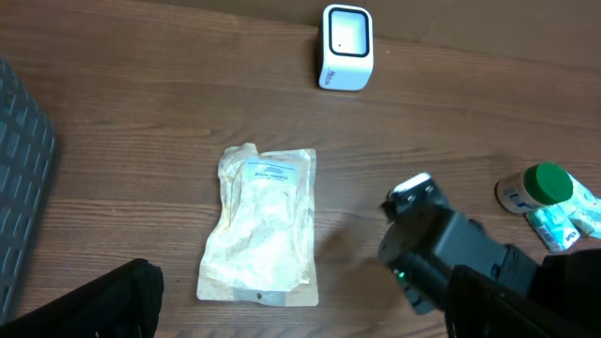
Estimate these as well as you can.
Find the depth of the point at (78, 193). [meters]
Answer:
0.408 m
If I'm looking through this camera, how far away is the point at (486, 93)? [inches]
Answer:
25.1 in
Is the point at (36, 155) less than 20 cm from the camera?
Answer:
no
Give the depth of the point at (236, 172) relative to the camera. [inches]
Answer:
16.7 in
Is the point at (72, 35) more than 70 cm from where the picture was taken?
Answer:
no
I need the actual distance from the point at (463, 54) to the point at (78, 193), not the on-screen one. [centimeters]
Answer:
76.3 cm
